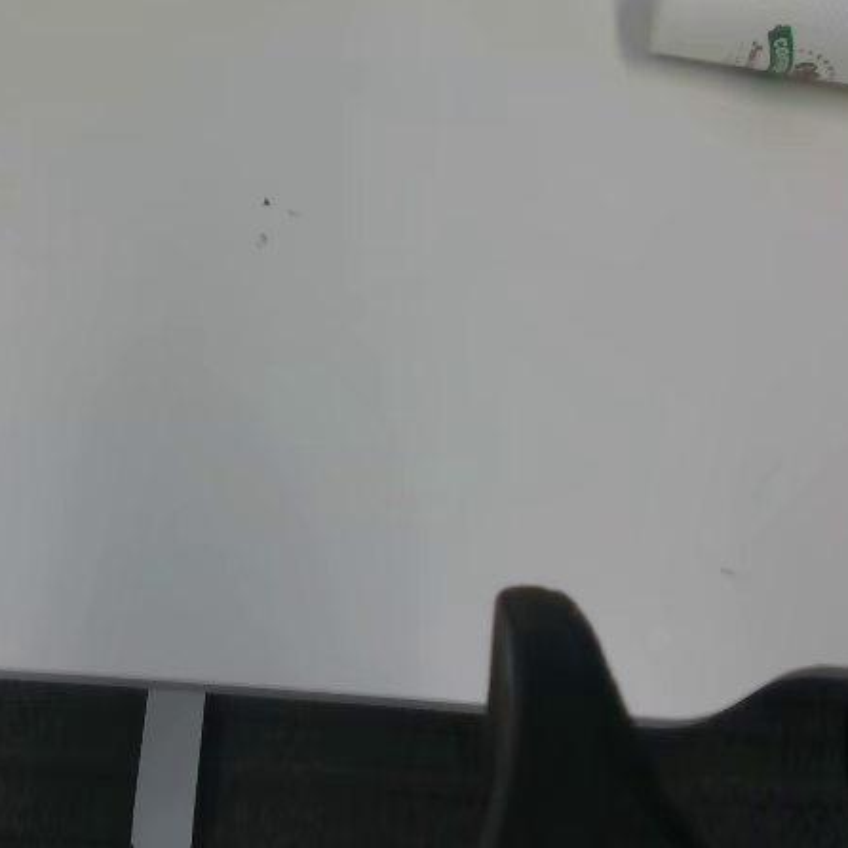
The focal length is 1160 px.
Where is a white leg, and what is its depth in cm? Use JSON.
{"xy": [164, 801], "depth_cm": 122.1}
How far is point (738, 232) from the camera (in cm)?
56.5
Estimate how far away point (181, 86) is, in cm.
60.5
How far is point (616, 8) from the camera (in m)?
0.626
